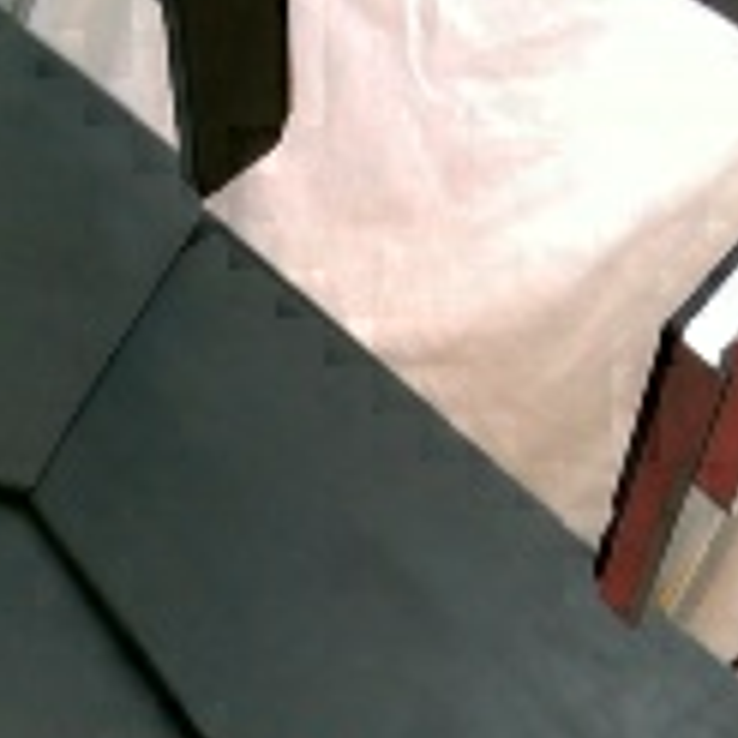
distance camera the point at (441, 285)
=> Somewhere near 0.655 metres.
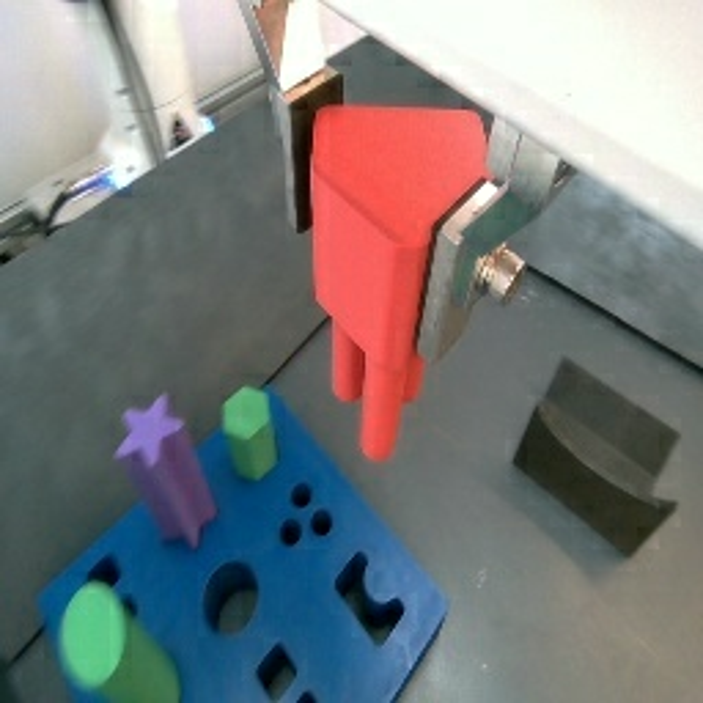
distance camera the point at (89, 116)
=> Somewhere near 0.732 metres.
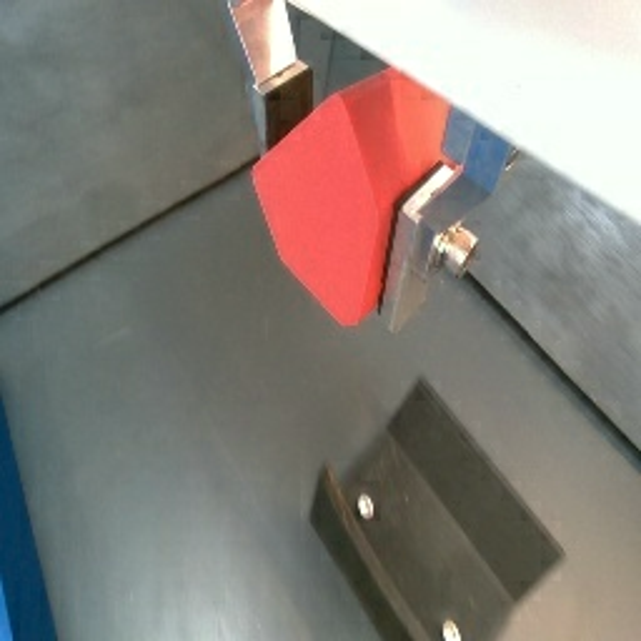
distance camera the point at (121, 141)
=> Somewhere near 0.346 metres.
